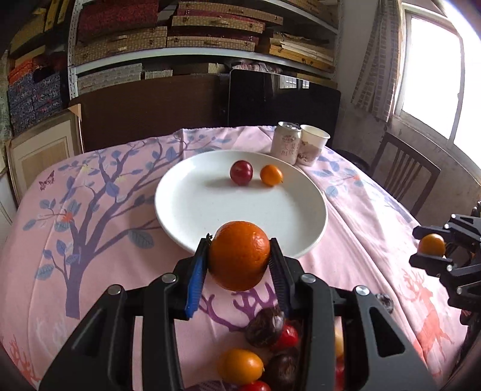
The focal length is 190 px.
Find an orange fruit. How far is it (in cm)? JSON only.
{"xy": [239, 250], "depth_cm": 10.1}
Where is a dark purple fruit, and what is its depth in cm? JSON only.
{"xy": [263, 331], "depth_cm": 12.1}
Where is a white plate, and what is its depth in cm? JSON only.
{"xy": [197, 197], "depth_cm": 28.6}
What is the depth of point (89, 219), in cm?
22.3
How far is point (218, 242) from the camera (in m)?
0.106
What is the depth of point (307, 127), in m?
0.409
